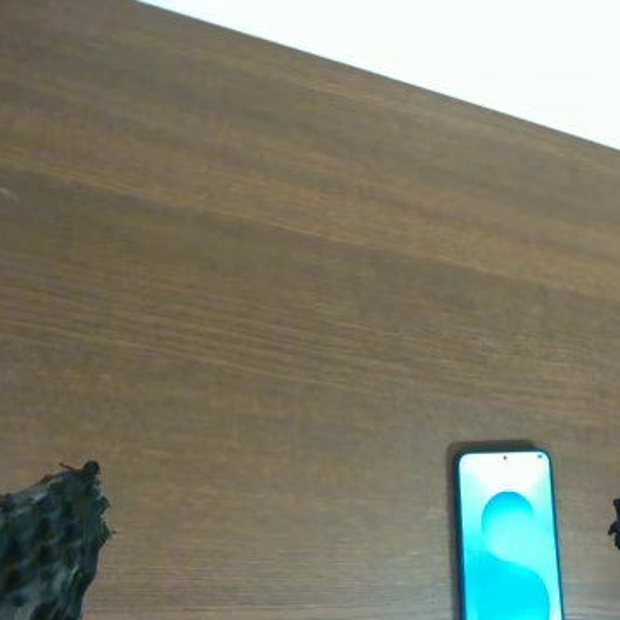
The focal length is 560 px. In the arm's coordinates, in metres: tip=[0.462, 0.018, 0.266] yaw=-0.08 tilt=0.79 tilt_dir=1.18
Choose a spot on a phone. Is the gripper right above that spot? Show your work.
Phone: pixel (506, 539)
Going straight down, the gripper lands at: (236, 479)
Offset right in the image ≈ 0.186 m
Offset up in the image ≈ -0.038 m
Image right, in the arm's axes = (cos(yaw), sin(yaw)) = (cos(-0.08), sin(-0.08)) = (0.997, -0.080)
Image up, in the arm's axes = (-sin(yaw), cos(yaw)) = (0.080, 0.997)
Move = offset right × image right + offset up × image up = 0.186 × (0.997, -0.080) + (-0.038) × (0.080, 0.997) = (0.182, -0.053) m
Goal = tip + move = (0.462, 0.018) + (0.182, -0.053) = (0.644, -0.035) m
Distance to move = √(0.182² + (-0.053)²) = 0.190 m
Lined up (within 0.02 m)? 0.190 ≥ 0.02, so no
